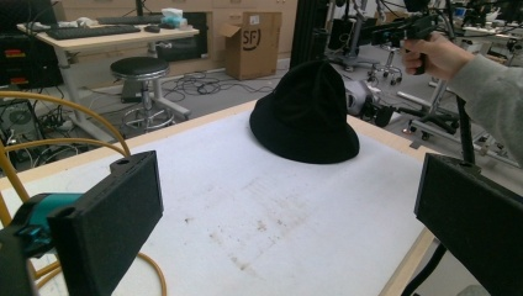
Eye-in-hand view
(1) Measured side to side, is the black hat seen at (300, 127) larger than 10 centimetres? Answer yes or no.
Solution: Yes
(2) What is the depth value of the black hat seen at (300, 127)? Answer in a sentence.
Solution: From where the picture was taken, the black hat seen at (300, 127) is about 583 millimetres away.
